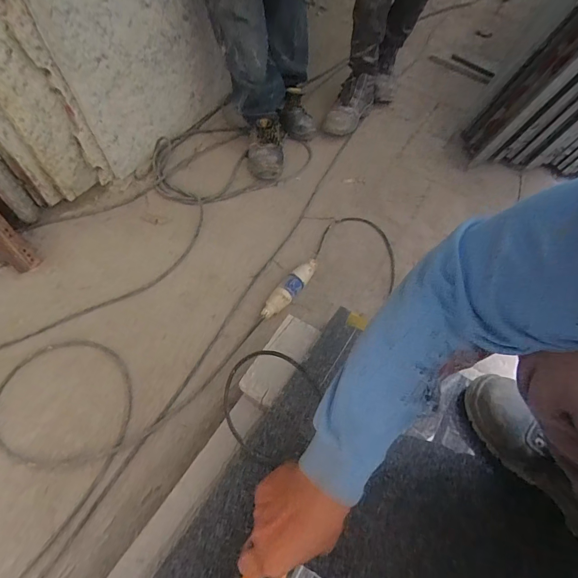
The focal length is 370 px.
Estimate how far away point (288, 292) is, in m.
0.87
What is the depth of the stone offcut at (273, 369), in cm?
64.1
